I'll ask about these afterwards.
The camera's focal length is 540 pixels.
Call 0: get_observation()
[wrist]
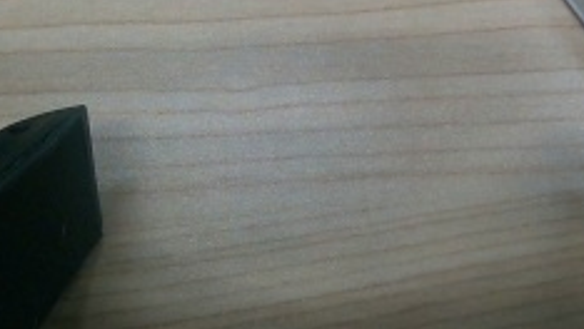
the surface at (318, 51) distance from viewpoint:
0.11 metres
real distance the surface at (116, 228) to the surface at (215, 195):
0.02 metres
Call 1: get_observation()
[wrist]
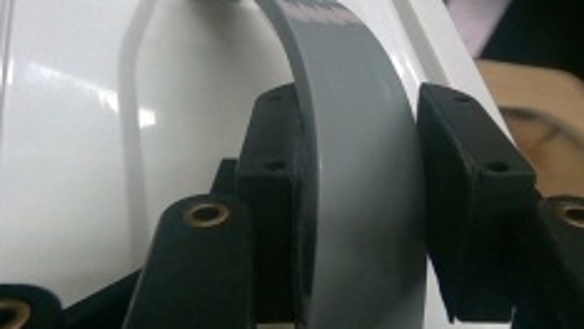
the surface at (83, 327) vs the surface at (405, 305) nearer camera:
the surface at (83, 327)
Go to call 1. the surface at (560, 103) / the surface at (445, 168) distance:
0.62 metres
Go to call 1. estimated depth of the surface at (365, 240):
0.09 metres
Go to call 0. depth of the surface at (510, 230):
0.10 metres
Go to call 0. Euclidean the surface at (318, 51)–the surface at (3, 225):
0.07 metres
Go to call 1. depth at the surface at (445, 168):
0.09 metres
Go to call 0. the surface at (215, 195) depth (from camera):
0.10 metres
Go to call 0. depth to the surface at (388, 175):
0.10 metres
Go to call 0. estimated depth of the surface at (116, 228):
0.10 metres
